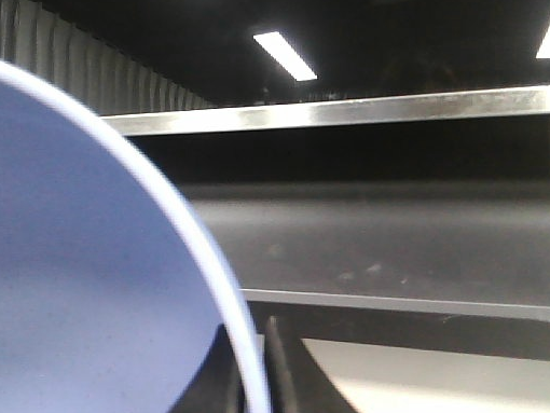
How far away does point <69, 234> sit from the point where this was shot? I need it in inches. Estimated at 5.8 inches.
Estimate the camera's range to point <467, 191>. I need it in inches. Somewhere near 13.1 inches.
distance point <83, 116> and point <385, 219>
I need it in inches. About 11.0 inches, straight-line.
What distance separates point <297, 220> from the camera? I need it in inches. I'd estimate 14.4 inches.
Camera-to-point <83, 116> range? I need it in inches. Approximately 3.8 inches.
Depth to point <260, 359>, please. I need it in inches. That's 3.6 inches.
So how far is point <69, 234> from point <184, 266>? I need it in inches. 1.5 inches
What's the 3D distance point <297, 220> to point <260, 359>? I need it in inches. Just about 10.9 inches.
